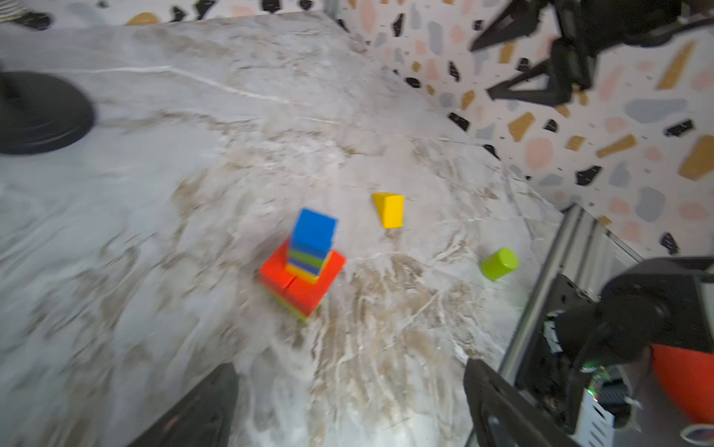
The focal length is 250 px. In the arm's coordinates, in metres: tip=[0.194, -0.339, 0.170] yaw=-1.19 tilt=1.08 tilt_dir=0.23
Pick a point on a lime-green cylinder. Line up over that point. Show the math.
Lime-green cylinder: pixel (499, 263)
Going straight down, the gripper lands at: (299, 402)
Error right in the picture ≈ 0.239 m
Error up in the picture ≈ 0.142 m
Picture right, in the arm's axes = (cos(yaw), sin(yaw)) = (cos(-1.19), sin(-1.19)) = (0.372, -0.928)
Picture up, in the arm's axes = (-sin(yaw), cos(yaw)) = (0.928, 0.372)
Move = error right × picture right + error up × picture up = 0.239 × (0.372, -0.928) + 0.142 × (0.928, 0.372) = (0.221, -0.169) m
Goal = tip + move = (0.194, -0.339) + (0.221, -0.169) = (0.415, -0.508) m
Length of the move = √(0.221² + (-0.169)²) = 0.278 m
Lined up to begin with (within 0.02 m)? 0.278 ≥ 0.02, so no
